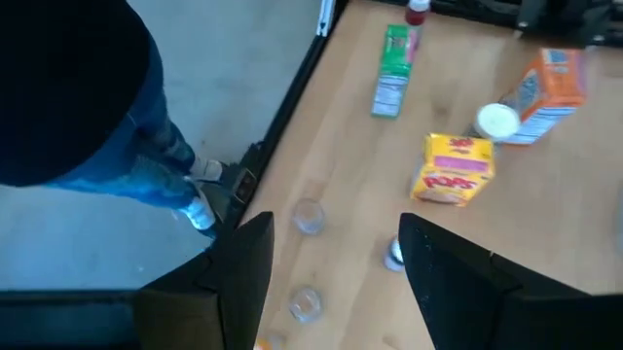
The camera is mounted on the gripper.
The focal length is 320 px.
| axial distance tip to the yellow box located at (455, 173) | 9.1 in. |
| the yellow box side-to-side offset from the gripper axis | Right by 5.9 in. |
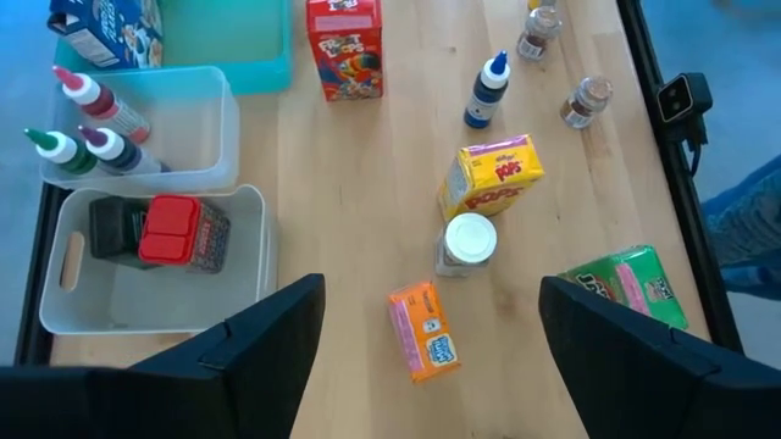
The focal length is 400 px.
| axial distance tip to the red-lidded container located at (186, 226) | 9.7 in. |
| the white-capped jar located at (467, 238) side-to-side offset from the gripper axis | Right by 2.1 in. |
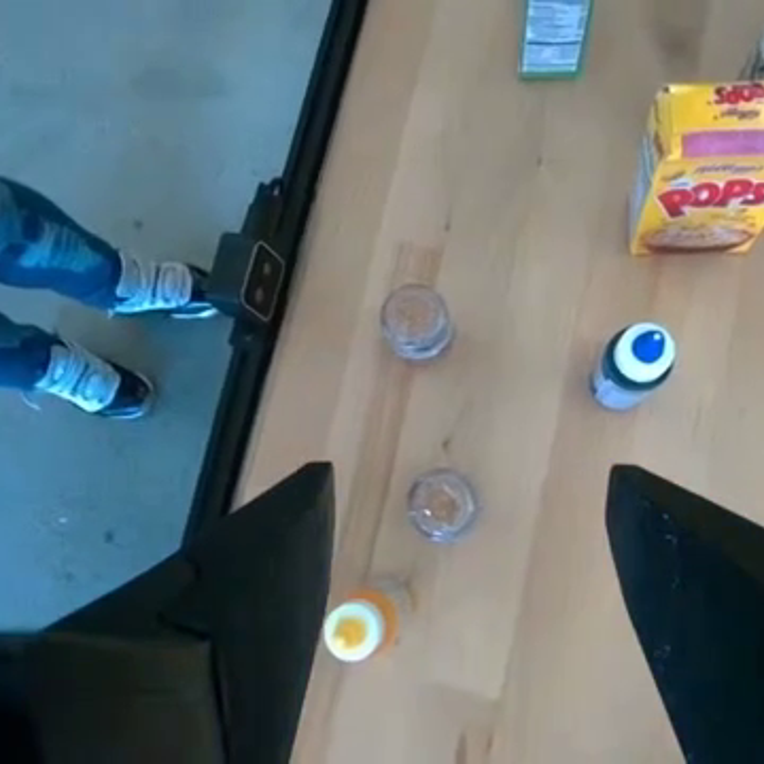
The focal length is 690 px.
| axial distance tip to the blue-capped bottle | 8.8 in. |
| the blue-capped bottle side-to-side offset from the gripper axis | Right by 3.9 in. |
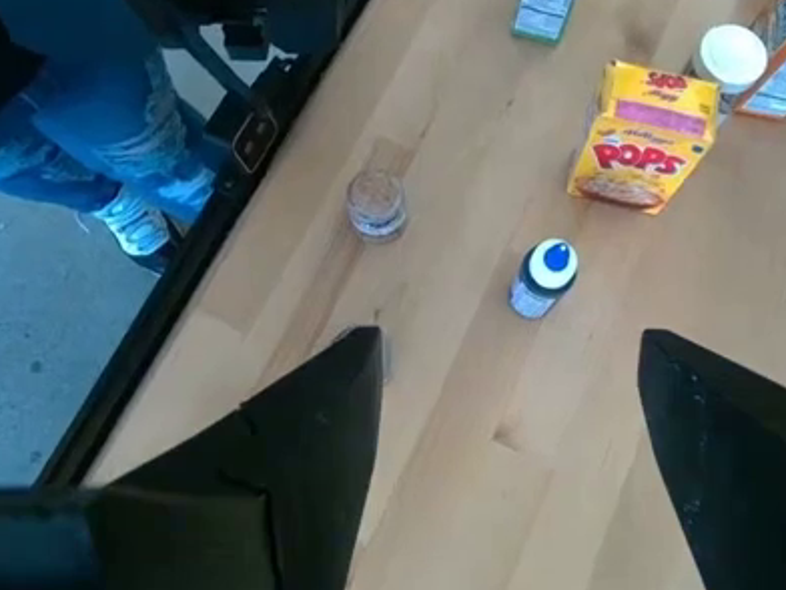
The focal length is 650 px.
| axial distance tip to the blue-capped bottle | 10.2 in. |
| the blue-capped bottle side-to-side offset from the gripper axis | Right by 1.7 in. |
